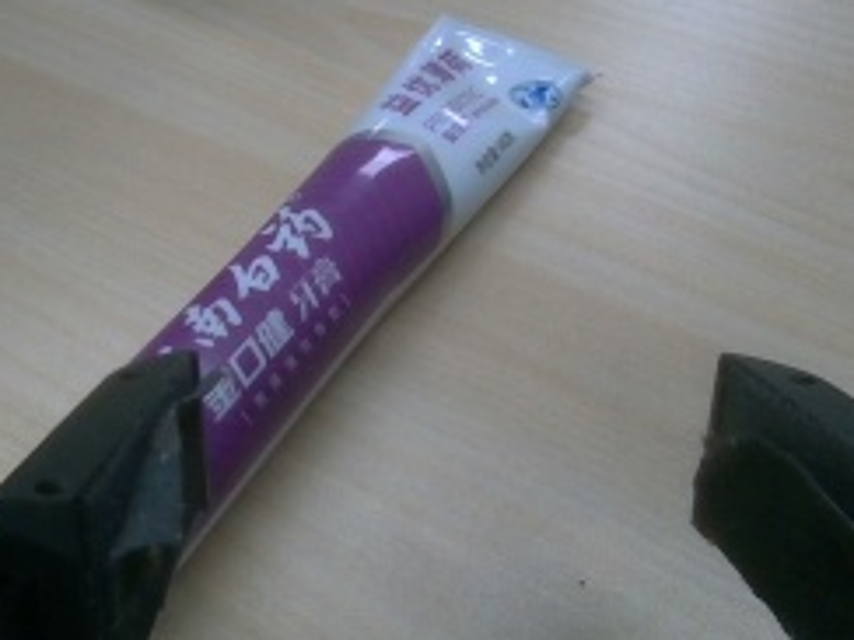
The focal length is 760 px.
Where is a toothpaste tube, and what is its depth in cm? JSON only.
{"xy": [470, 106], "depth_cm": 17.5}
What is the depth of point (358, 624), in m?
0.13
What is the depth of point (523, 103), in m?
0.18
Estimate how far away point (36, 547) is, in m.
0.07
